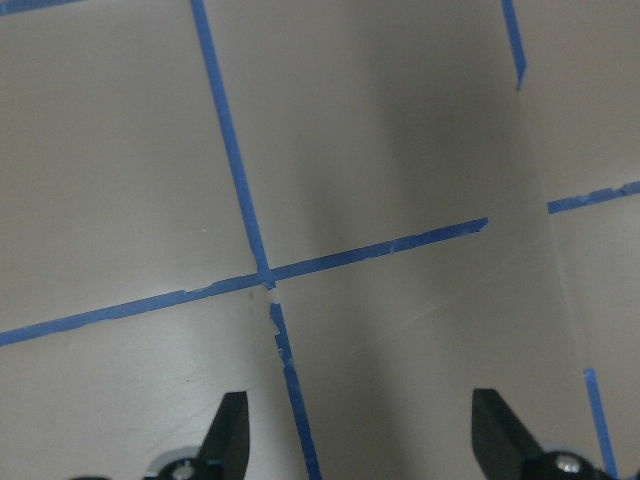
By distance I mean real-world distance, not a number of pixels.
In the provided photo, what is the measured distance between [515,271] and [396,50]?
0.204 metres

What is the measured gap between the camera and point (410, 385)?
0.375m

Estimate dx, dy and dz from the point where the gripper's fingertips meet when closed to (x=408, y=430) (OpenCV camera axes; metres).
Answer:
(0.057, 0.095, 0.215)

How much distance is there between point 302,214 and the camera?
1.205ft

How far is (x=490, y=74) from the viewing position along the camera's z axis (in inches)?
14.89

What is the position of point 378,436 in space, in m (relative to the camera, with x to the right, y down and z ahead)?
(0.045, 0.157, 0.374)

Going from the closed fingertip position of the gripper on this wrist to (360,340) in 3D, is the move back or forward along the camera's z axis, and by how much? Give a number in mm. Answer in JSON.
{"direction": "forward", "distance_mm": 212}

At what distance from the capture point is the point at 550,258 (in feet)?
1.260

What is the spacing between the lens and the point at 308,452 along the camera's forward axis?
1.213 feet

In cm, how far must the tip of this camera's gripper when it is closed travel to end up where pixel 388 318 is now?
21.7

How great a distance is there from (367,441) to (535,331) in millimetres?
165

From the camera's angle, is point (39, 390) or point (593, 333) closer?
point (39, 390)

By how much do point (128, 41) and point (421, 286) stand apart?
0.298 meters

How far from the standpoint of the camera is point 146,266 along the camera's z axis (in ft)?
1.175

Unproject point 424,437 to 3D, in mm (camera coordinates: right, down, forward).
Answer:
(83, 159, 377)

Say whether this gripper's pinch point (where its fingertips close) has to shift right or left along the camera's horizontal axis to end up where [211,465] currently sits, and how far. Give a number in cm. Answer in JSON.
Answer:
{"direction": "left", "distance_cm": 3.9}

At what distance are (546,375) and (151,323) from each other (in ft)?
1.059

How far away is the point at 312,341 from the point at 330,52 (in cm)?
23.0

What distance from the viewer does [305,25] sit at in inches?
14.38

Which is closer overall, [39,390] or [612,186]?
[39,390]

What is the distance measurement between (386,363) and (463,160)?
6.93 inches

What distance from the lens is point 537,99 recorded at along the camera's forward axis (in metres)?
0.382

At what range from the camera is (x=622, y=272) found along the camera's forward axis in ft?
1.277

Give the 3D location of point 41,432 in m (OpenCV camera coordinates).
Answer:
(-0.216, 0.146, 0.354)

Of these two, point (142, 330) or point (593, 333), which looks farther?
point (593, 333)
